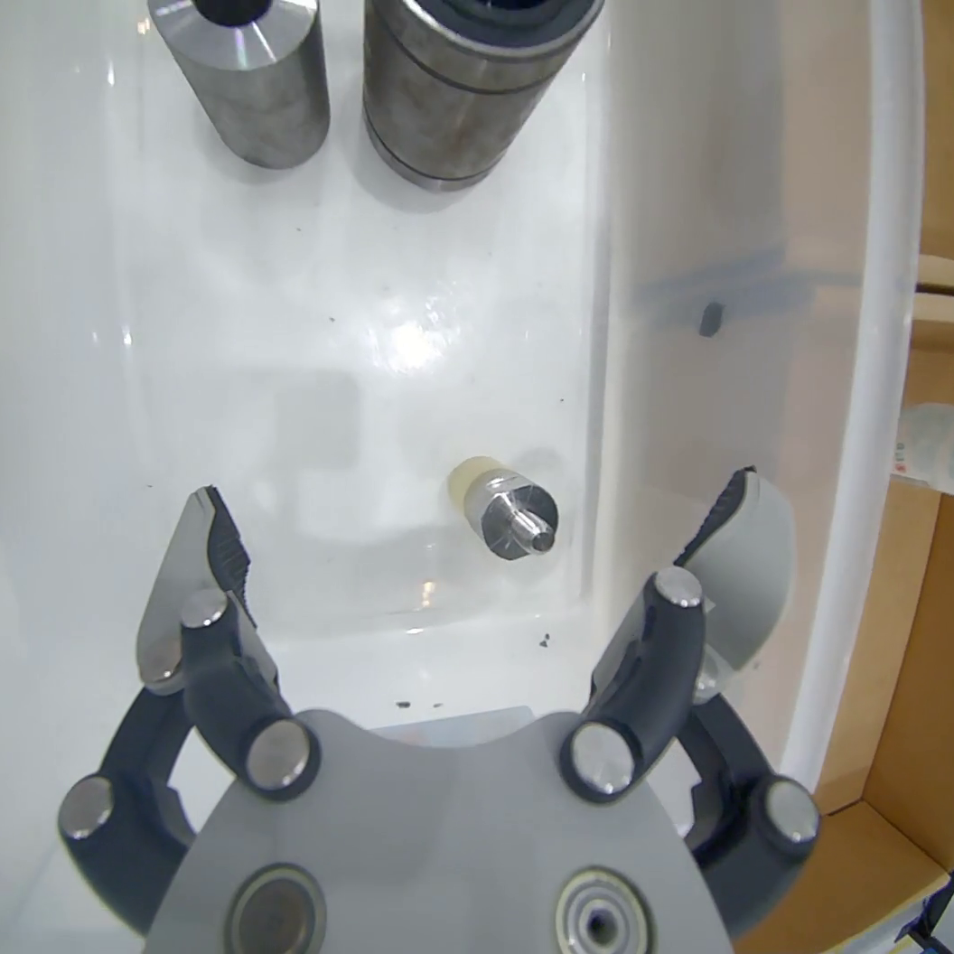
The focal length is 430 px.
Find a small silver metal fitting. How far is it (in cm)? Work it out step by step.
Position in the image: (506, 517)
Opposite edges: (475, 532), (532, 482)
Apparent span = √((532 - 475)² + (532 - 482)²) = 76 px
True span ≈ 2.3 cm
Depth = focal length · true span / apparent span = 430 · 2.3 / 76 = 13.0 cm
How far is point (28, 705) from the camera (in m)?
0.160
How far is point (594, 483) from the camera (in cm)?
18.5
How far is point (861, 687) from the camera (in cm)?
24.8
